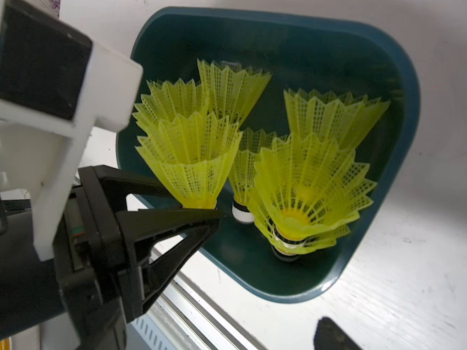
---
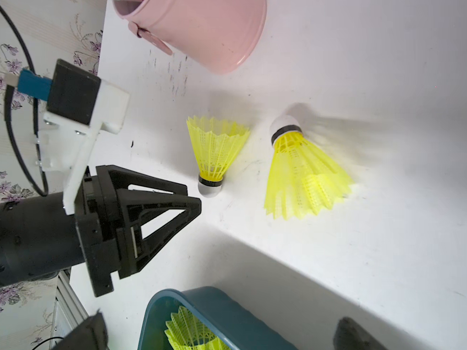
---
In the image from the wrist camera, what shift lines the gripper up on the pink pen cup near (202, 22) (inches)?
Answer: 0.4 left, 4.7 up
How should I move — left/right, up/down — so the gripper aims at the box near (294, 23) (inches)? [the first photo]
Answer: 1.9 right, 4.3 up
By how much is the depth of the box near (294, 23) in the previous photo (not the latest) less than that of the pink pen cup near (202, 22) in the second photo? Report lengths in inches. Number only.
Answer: 2.5
